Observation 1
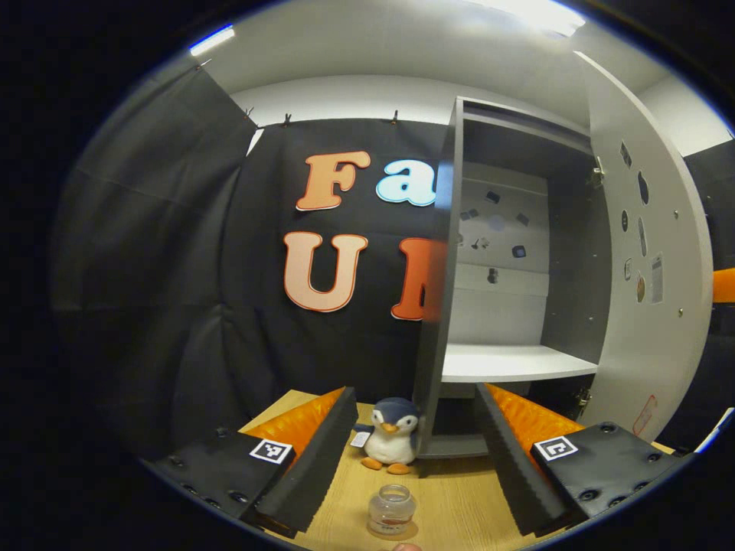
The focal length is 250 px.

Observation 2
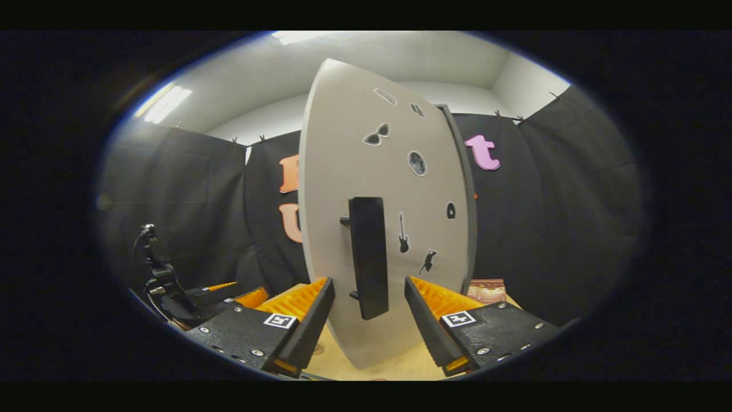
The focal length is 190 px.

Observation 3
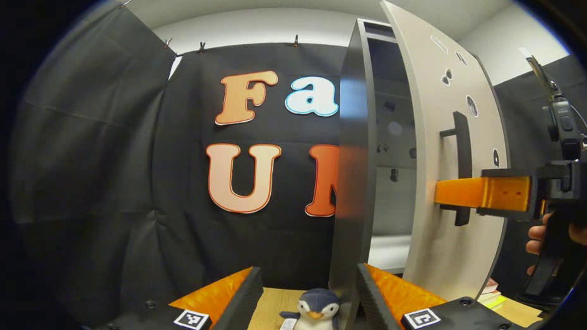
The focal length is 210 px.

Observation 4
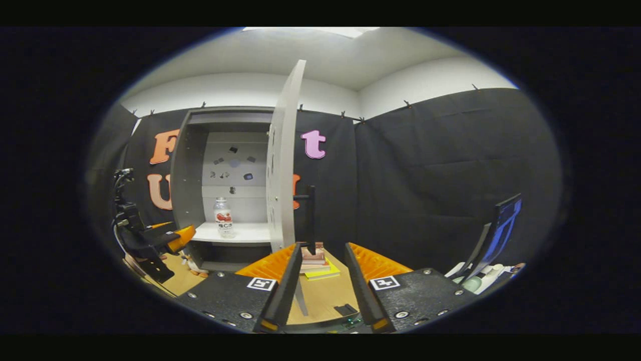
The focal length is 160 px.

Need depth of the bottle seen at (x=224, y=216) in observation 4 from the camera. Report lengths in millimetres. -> 511 mm.
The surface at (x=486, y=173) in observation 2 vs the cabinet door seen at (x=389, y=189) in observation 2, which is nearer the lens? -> The cabinet door seen at (x=389, y=189) in observation 2.
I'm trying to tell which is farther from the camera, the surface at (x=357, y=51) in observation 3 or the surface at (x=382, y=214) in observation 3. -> The surface at (x=382, y=214) in observation 3.
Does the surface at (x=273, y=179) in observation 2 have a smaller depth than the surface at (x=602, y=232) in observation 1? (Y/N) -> N.
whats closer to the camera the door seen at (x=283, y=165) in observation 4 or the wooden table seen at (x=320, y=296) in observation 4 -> The door.
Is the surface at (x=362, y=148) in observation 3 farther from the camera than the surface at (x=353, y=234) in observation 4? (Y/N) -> N.
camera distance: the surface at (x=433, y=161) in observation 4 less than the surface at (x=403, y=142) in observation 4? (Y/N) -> Y.
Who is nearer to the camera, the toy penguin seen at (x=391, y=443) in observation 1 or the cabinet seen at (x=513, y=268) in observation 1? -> The toy penguin.
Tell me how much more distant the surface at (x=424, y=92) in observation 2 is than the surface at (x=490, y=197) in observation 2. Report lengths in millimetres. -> 678 mm.
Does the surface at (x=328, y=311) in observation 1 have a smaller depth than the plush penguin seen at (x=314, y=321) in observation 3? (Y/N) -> N.
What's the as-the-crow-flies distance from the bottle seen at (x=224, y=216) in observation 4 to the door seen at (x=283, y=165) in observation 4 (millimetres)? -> 515 mm.
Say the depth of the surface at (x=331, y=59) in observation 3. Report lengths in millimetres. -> 852 mm.
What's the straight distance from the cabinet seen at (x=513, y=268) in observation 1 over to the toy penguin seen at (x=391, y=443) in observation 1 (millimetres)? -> 597 mm.
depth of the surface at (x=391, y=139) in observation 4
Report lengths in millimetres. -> 1139 mm.
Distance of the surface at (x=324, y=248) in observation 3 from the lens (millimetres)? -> 681 mm.
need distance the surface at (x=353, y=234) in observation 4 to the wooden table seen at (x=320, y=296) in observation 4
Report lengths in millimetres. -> 818 mm.
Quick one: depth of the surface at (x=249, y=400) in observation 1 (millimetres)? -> 839 mm.
